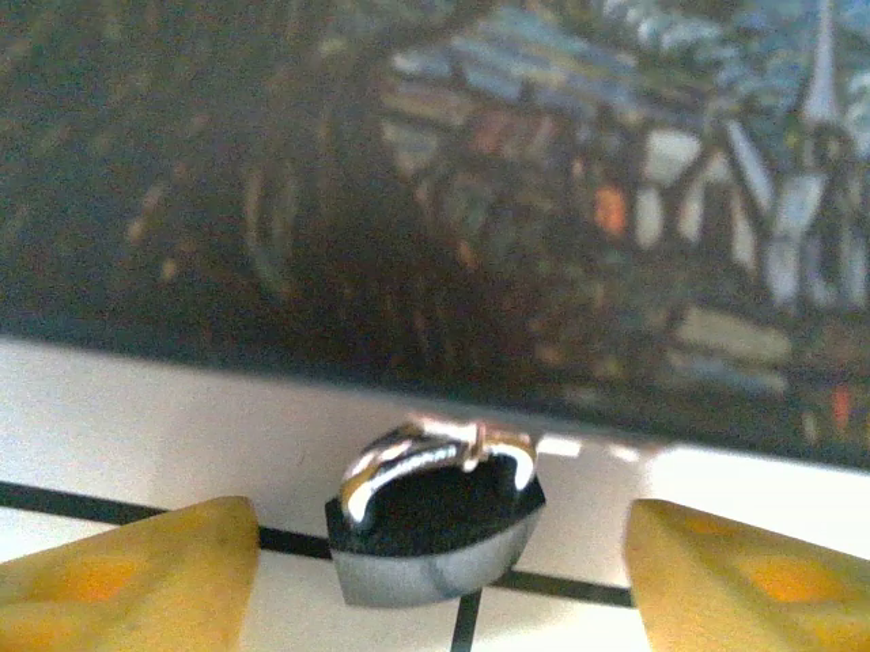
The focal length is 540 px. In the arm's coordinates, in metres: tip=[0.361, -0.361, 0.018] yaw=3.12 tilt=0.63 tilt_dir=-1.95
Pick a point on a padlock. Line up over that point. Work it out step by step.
Padlock: pixel (428, 557)
Spot straight below the gripper: (440, 524)
Offset right in the image ≈ -0.005 m
Offset up in the image ≈ -0.002 m
Image right, in the arm's axes = (cos(yaw), sin(yaw)) = (cos(3.12), sin(3.12)) = (-1.000, 0.022)
Image up, in the arm's axes = (-sin(yaw), cos(yaw)) = (-0.022, -1.000)
Move = offset right × image right + offset up × image up = -0.005 × (-1.000, 0.022) + (-0.002) × (-0.022, -1.000) = (0.005, 0.002) m
Target = tip + move = (0.361, -0.361) + (0.005, 0.002) = (0.366, -0.359) m
Distance to move = √(0.005² + 0.002²) = 0.005 m
Lined up before the move (within 0.02 m)? 0.005 < 0.02, so yes
